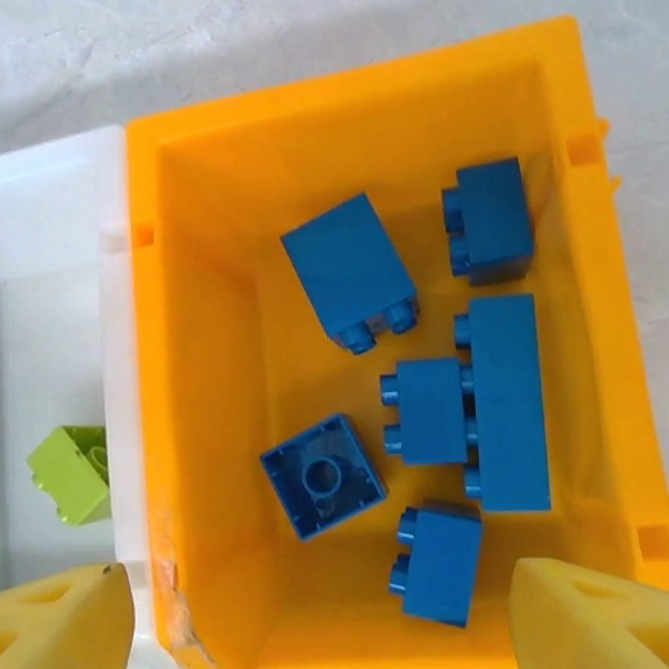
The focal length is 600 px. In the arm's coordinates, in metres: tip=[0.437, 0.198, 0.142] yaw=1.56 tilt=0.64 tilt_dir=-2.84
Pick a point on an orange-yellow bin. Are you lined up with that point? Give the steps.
Orange-yellow bin: at (291, 627)
Where the gripper would land, going straight down: (396, 516)
Error right in the picture ≈ -0.035 m
Error up in the picture ≈ -0.036 m
Picture right, in the arm's axes = (cos(yaw), sin(yaw)) = (cos(1.56), sin(1.56)) = (0.011, 1.000)
Picture up, in the arm's axes = (-sin(yaw), cos(yaw)) = (-1.000, 0.011)
Move = error right * picture right + error up * picture up = -0.035 * (0.011, 1.000) + (-0.036) * (-1.000, 0.011) = (0.036, -0.035) m
Target = tip + move = (0.437, 0.198) + (0.036, -0.035) = (0.473, 0.163) m
Length of the move = sqrt(0.036^2 + (-0.035)^2) = 0.050 m
Lined up (within 0.02 m)? 0.050 >= 0.02, so no
